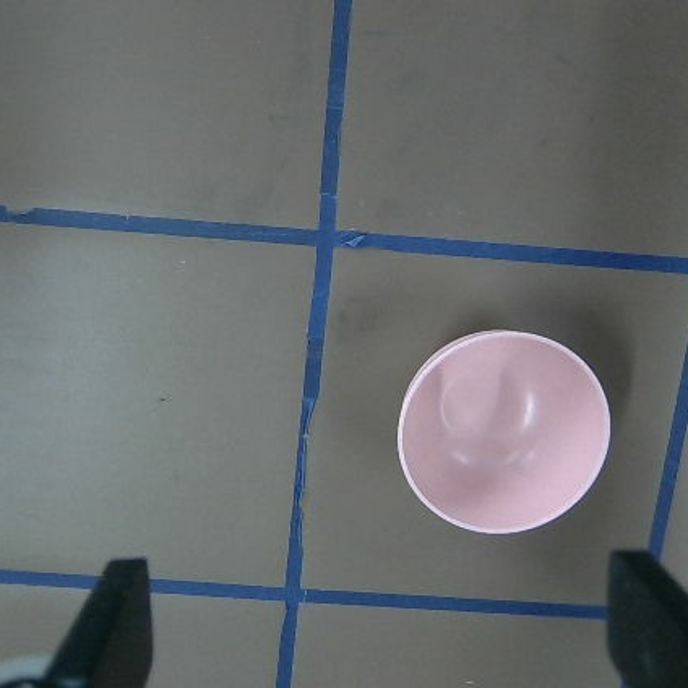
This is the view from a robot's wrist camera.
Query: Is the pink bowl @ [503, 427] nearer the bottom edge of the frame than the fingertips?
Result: No.
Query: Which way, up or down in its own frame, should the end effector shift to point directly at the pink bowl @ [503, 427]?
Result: It's down.
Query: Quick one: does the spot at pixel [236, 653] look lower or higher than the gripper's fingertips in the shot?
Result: In the shot, the spot at pixel [236, 653] appears lower than the gripper's fingertips.
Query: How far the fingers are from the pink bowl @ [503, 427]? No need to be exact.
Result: The gap is 13 inches.
